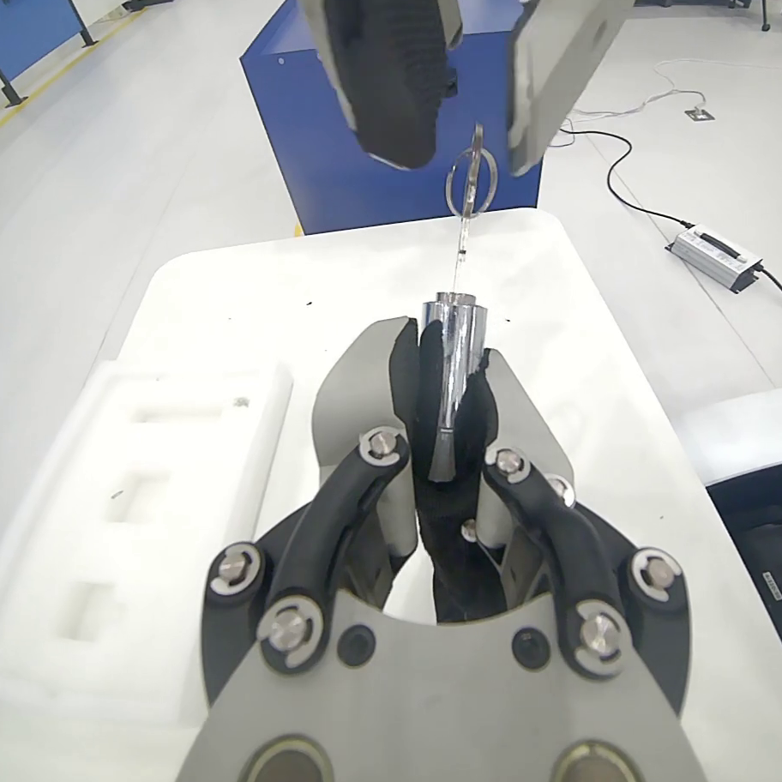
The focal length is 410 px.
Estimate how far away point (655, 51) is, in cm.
274.7
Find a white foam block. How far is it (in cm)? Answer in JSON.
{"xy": [82, 622], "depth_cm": 28.5}
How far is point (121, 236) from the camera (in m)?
1.686
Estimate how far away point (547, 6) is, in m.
0.073
